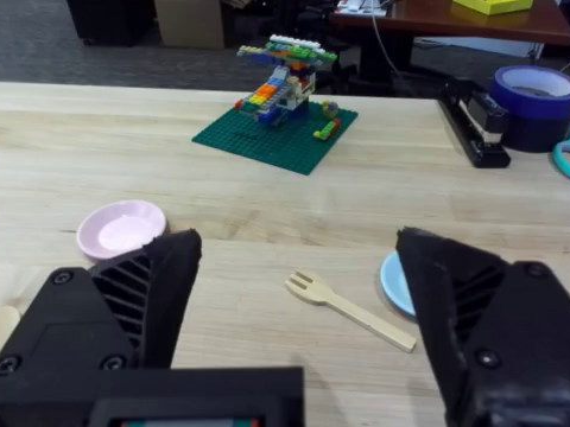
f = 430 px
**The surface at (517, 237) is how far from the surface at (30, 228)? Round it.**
47 centimetres.

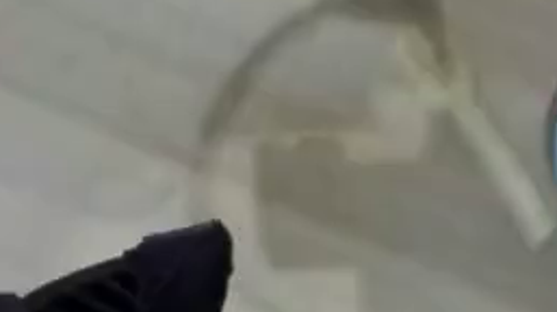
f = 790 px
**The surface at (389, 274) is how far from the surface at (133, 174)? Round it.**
12 centimetres.

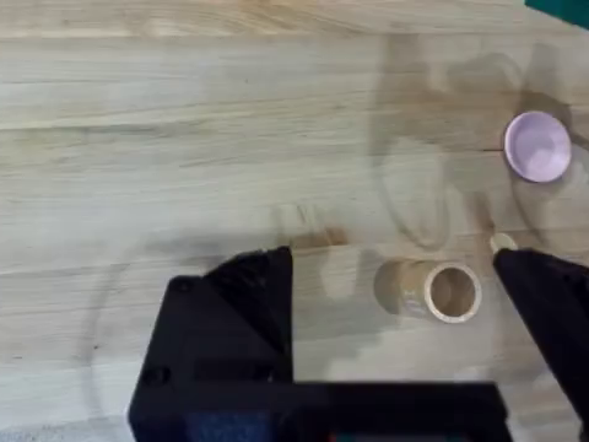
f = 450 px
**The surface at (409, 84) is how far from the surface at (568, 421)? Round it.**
40 centimetres.

